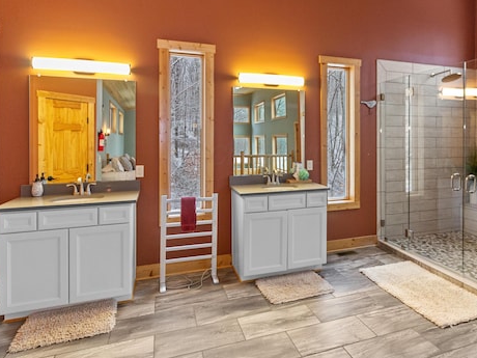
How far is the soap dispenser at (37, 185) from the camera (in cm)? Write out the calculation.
Opposite edges: (38, 174), (36, 197)
Real span ≈ 19.6 cm
Apparent span = sqrt((38 - 36)^2 + (197 - 174)^2) = 23 px
Focal length ≈ 320 px
Depth = focal length * real span / apparent span = 320 * 19.6 / 23 = 272.7 cm
